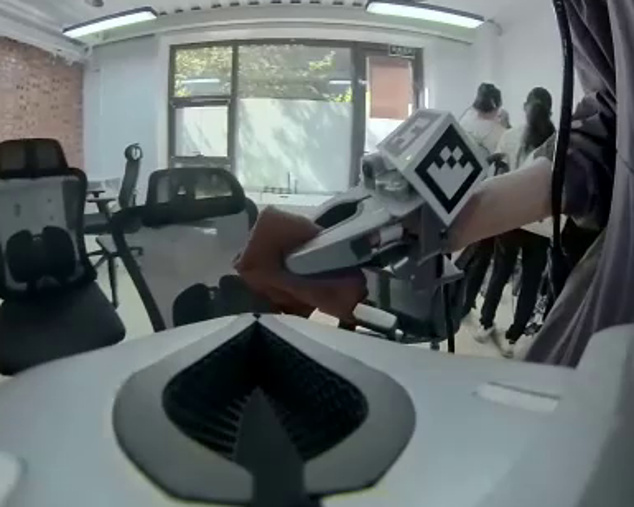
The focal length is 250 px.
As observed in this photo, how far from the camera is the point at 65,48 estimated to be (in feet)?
4.76

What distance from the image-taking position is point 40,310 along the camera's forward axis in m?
0.64

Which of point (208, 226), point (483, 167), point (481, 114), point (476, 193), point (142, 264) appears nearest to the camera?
point (483, 167)

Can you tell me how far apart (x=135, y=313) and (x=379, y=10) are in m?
3.25

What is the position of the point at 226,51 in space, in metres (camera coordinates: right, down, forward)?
(-1.144, -2.771, 2.546)

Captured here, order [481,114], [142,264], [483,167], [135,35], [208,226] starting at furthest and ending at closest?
[135,35] > [481,114] > [208,226] > [142,264] > [483,167]

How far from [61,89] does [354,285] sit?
4.28 metres

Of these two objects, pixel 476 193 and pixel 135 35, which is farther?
pixel 135 35

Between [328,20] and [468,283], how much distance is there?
3122 millimetres

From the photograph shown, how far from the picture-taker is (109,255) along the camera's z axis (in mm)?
707

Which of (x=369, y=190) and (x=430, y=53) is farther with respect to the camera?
(x=430, y=53)

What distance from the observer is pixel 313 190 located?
330.4 centimetres

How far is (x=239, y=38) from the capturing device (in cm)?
246.1

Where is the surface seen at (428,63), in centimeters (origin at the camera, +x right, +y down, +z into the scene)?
(161.0, -233.9, 263.5)

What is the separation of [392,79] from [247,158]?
2.29 metres

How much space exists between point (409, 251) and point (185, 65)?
3.99m

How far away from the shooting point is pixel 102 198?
161.3 cm

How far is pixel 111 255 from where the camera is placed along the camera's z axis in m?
0.71

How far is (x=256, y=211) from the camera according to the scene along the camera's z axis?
3.011ft

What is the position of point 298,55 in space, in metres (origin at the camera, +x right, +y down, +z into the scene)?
(-0.119, -2.635, 2.686)

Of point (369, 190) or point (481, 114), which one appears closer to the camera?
point (369, 190)

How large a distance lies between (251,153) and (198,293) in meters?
2.84

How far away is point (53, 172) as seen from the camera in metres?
0.67
